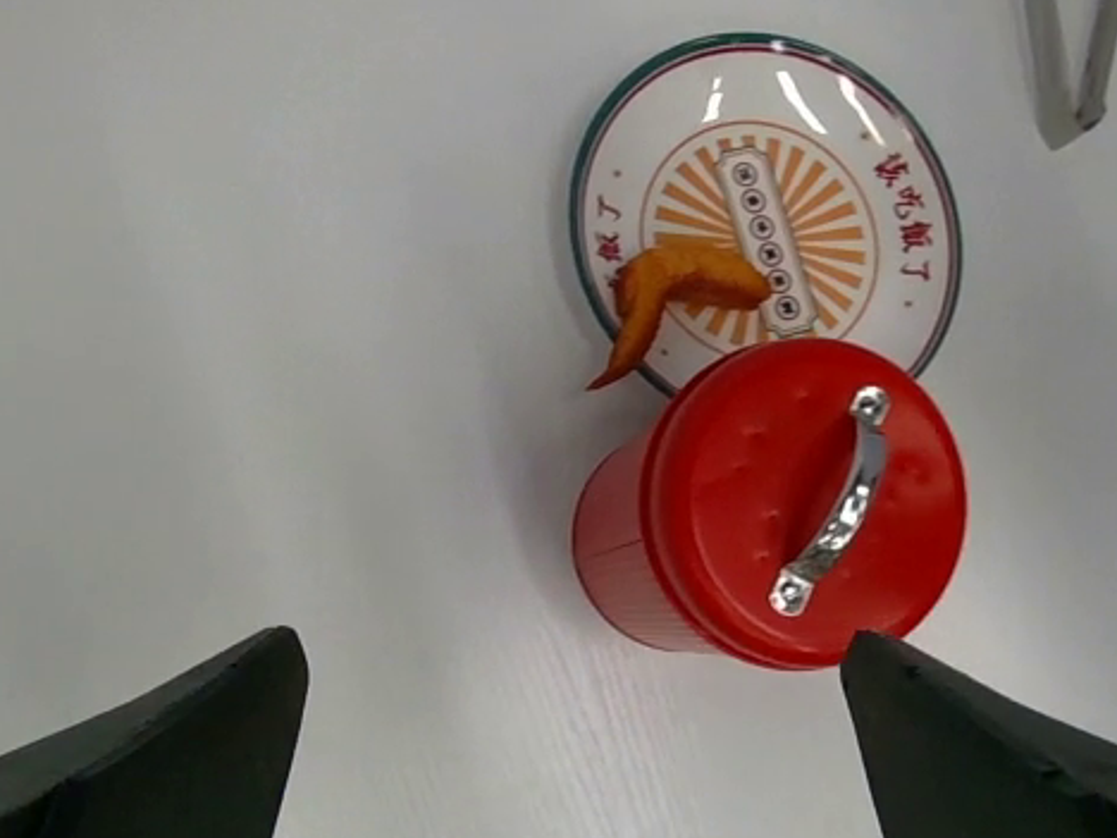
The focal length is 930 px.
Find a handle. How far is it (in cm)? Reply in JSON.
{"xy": [793, 588], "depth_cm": 28.3}
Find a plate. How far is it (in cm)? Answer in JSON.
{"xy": [750, 142], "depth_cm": 46.3}
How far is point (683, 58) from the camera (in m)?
0.452
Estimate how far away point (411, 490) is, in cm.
42.3
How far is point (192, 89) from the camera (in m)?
0.419
